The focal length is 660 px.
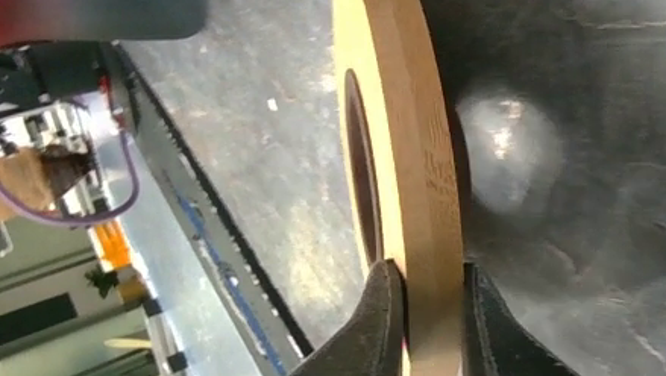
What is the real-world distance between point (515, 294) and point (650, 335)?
0.167 ft

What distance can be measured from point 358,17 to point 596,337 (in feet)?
0.336

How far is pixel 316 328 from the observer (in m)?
0.393

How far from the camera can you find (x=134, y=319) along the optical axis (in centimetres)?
676.3

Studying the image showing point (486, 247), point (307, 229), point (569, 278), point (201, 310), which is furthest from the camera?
point (201, 310)

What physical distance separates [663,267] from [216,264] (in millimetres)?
465

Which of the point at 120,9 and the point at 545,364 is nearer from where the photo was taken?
the point at 545,364

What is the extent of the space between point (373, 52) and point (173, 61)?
1.235ft

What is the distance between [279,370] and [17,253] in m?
6.176

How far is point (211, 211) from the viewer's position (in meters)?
0.537

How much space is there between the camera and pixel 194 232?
606mm

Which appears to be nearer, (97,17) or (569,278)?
(569,278)

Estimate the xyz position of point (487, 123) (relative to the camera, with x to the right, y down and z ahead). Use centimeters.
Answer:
(4.4, -1.8, 18.0)

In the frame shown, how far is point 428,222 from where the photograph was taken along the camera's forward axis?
127 millimetres

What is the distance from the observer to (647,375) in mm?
151

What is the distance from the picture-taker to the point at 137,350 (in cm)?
664.5

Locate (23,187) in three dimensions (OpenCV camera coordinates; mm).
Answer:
(-491, 0, 1157)

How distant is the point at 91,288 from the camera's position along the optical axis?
6851 millimetres

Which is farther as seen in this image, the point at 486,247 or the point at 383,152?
the point at 486,247

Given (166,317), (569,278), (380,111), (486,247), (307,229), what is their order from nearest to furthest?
(380,111), (569,278), (486,247), (307,229), (166,317)

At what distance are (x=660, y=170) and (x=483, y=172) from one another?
0.212ft

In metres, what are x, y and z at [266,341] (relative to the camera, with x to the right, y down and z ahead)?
(-0.048, 0.117, 0.509)

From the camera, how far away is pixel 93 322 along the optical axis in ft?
22.116
